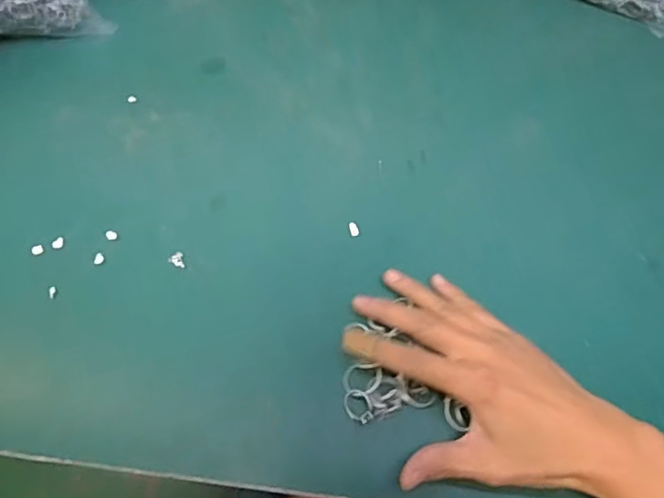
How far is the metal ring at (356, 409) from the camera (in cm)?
35.2
